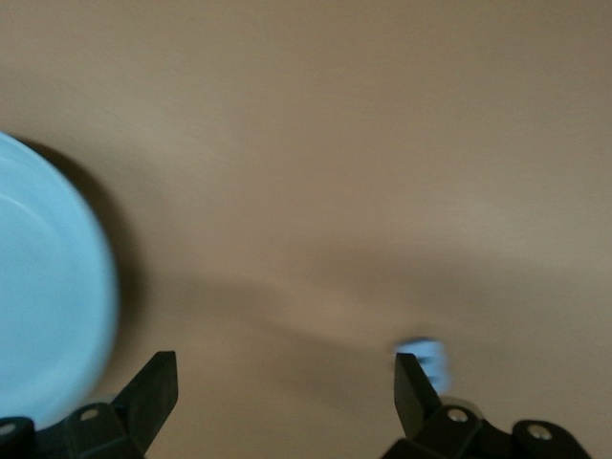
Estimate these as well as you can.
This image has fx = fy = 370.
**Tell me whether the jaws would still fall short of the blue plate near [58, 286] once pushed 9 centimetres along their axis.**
No

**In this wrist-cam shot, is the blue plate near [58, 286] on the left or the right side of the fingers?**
Left

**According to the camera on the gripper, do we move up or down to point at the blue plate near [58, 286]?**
Up

